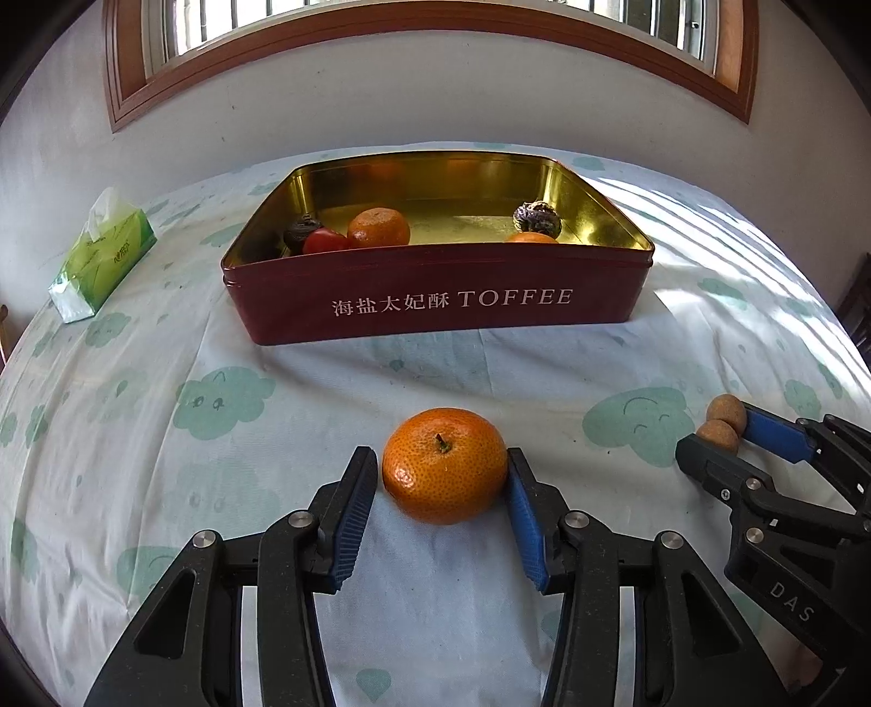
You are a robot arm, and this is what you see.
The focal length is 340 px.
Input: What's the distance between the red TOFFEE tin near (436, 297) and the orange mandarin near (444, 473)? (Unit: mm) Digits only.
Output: 90
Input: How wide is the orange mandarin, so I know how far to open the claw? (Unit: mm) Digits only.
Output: 42
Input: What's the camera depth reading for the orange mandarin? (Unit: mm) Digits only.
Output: 96
